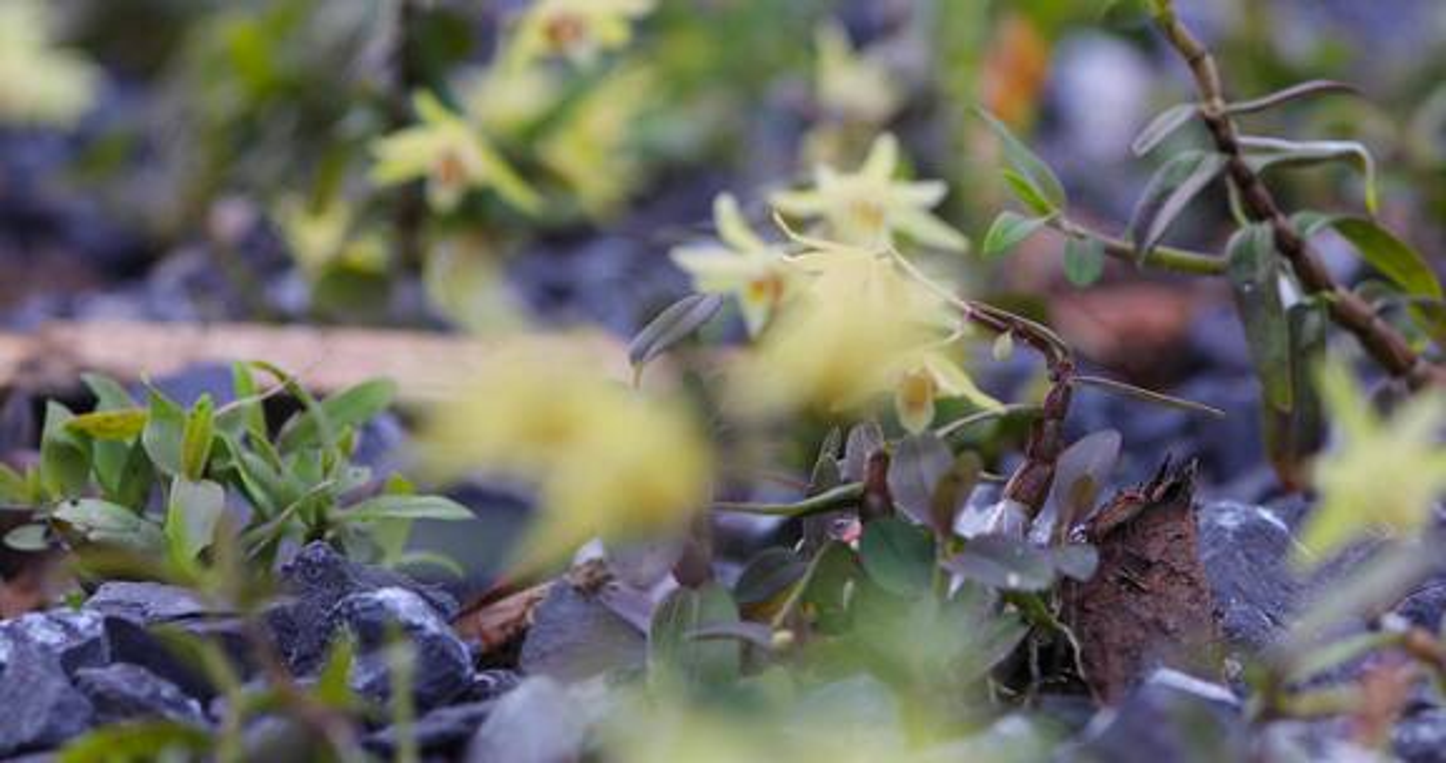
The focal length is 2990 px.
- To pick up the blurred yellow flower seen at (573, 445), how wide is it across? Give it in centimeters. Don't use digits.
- Four centimetres.
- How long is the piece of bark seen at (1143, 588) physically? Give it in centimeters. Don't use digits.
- Four centimetres.
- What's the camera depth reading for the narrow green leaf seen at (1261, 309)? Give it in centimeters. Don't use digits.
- Fifty-seven centimetres.
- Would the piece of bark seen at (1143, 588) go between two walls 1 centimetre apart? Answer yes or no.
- No.
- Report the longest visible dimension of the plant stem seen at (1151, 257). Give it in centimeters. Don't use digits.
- Four centimetres.
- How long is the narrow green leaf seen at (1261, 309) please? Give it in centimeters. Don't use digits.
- Four centimetres.
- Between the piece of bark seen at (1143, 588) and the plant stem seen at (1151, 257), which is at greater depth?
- The plant stem.
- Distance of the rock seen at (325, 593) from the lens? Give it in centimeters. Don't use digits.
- Fifty-one centimetres.
